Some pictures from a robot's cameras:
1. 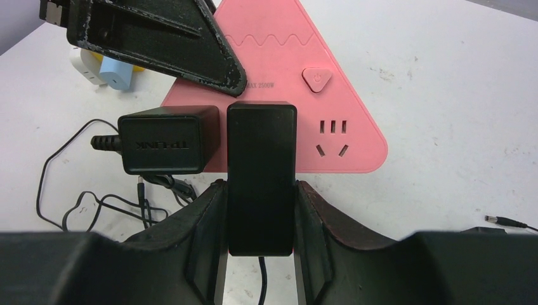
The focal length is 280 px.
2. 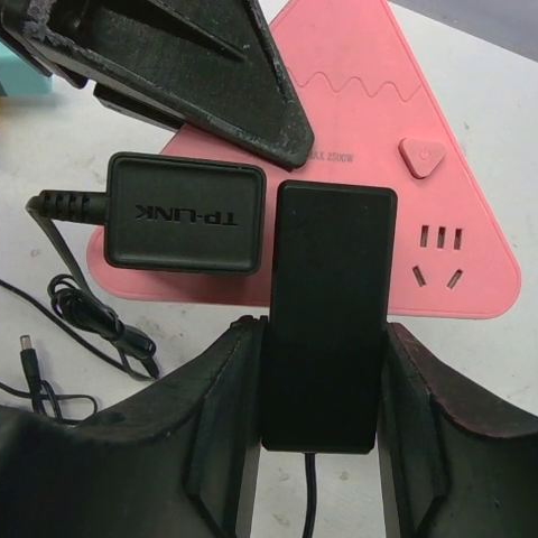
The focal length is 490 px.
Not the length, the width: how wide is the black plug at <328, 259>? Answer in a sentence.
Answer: The black plug at <328, 259> is roughly 2.9 centimeters across.
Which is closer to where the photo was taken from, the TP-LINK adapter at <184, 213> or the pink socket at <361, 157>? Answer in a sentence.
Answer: Of the pink socket at <361, 157> and the TP-LINK adapter at <184, 213>, the one nearer the lens is the TP-LINK adapter.
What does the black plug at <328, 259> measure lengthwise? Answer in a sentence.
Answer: Taking its longest dimension, the black plug at <328, 259> measures about 6.9 centimeters.
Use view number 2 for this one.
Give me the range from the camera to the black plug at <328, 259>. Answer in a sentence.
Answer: The picture puts the black plug at <328, 259> at a depth of 12.1 centimeters.
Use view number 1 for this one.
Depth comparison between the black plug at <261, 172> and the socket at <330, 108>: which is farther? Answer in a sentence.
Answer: Between the black plug at <261, 172> and the socket at <330, 108>, the object deeper in the scene is the socket.
